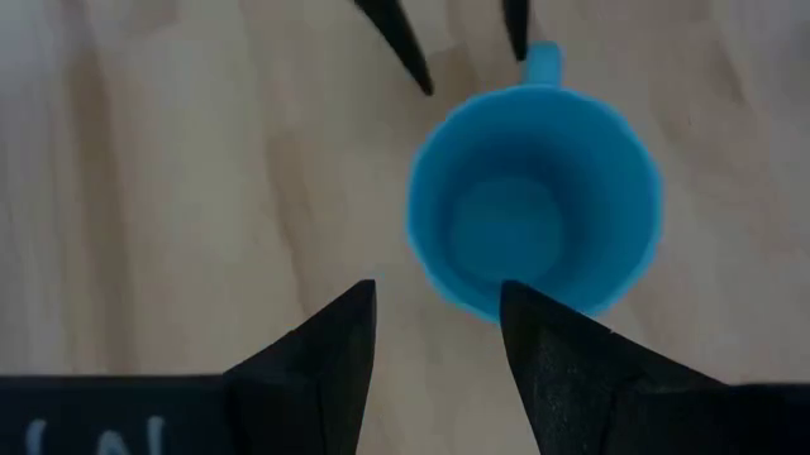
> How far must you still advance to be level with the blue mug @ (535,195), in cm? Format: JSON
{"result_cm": 13.1}
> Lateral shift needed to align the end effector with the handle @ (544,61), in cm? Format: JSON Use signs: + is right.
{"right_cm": 4.7}
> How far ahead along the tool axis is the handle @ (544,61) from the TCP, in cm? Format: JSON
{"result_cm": 8.9}
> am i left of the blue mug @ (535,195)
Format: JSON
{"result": true}
